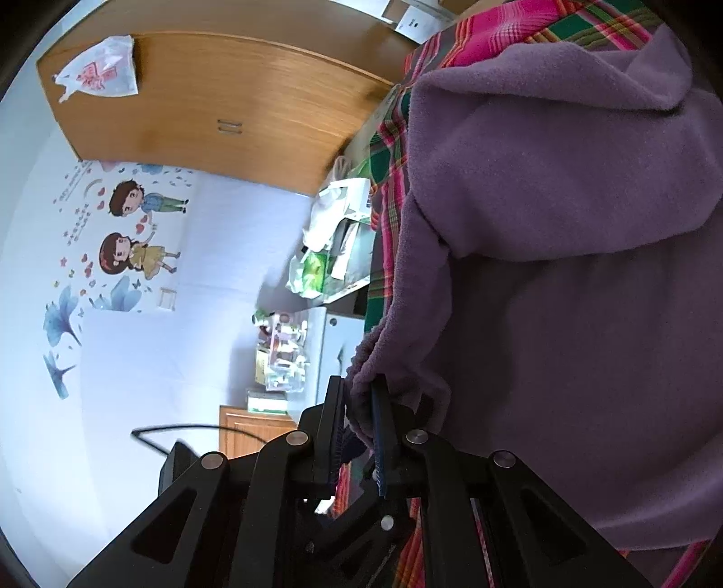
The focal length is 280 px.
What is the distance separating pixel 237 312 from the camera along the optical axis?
1183 millimetres

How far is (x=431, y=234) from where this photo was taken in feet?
0.344

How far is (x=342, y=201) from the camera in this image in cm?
73.3

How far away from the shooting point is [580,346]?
9.2 cm

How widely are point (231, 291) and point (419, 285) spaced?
1.237 metres

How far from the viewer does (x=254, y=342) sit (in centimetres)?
120.4

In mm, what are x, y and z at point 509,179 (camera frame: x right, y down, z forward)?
(50, -44, 76)

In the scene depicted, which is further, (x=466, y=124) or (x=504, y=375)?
(x=504, y=375)

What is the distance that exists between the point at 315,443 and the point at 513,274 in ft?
0.401

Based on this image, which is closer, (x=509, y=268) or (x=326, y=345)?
(x=509, y=268)

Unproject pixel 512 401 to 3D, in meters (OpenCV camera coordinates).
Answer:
(0.073, 0.044, 0.116)

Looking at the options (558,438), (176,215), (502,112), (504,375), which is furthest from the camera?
(176,215)

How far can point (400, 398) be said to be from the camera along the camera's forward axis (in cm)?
13.0

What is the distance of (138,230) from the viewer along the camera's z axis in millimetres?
966

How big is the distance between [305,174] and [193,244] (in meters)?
0.615

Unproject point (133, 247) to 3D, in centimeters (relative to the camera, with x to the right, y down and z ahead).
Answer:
(-105.7, -29.3, 95.1)

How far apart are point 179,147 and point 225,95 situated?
418 millimetres

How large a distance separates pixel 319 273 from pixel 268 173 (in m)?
0.676

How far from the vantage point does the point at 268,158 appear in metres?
1.033

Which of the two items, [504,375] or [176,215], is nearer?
[504,375]

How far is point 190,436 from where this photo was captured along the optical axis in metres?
1.017

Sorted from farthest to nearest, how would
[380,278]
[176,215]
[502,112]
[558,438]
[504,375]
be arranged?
[176,215] > [380,278] > [504,375] > [558,438] > [502,112]

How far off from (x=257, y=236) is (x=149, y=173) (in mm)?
711
